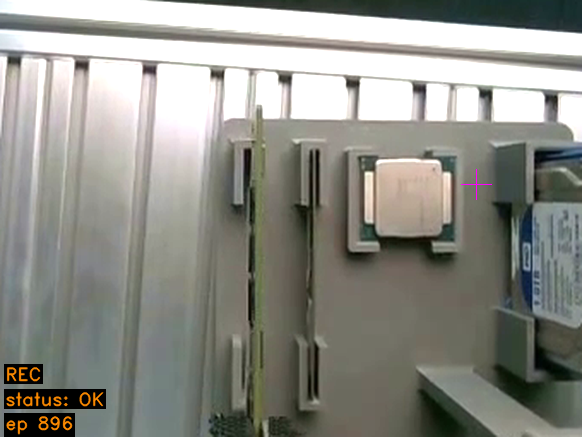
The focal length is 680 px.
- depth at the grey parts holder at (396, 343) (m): 0.40
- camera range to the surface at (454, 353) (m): 0.40
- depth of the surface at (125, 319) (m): 0.39
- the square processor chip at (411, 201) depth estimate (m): 0.38
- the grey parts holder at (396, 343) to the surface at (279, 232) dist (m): 0.09
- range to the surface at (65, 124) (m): 0.38
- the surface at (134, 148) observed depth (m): 0.39
